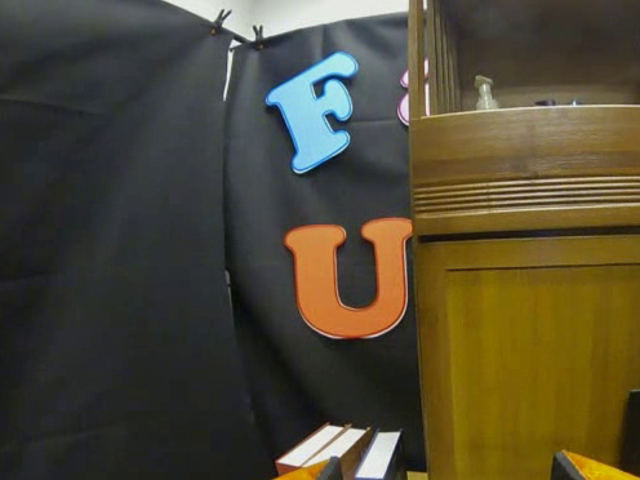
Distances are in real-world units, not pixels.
Let me check the distance from the spot at 133,212 to the spot at 429,256. Around 68.4cm
Where along the depth axis is the spot at 133,212, counting from the camera? Around 83.3cm
Would you say the spot at 472,293 or the spot at 129,359 is farther from the camera? The spot at 129,359
